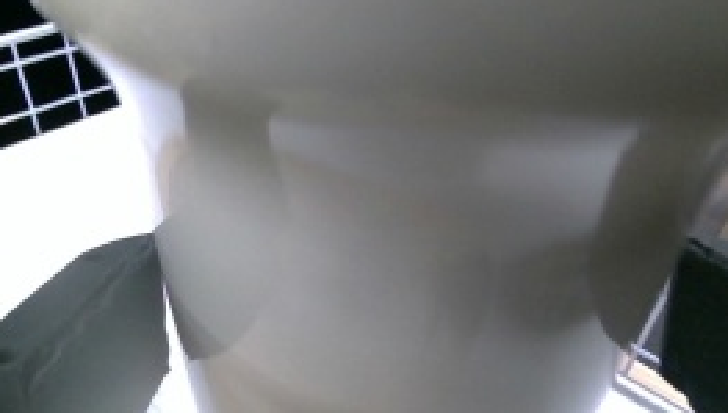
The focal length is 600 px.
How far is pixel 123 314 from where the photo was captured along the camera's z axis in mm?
80

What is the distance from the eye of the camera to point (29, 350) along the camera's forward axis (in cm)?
6.6

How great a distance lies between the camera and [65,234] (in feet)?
0.82

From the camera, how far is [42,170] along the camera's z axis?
28.4 cm

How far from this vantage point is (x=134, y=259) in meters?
0.09

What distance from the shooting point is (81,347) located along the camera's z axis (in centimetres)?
7.2

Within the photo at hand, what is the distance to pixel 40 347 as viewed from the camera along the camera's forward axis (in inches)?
2.63

